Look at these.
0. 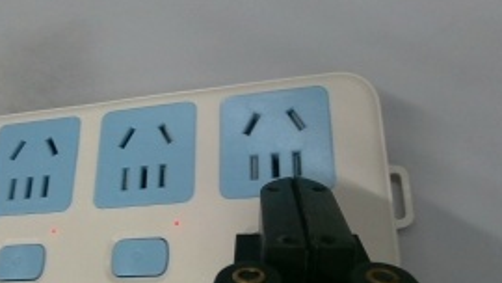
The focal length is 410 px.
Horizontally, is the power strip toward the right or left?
left
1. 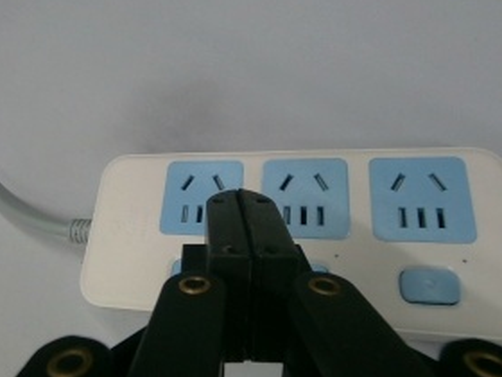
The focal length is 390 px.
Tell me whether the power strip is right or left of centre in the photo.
right
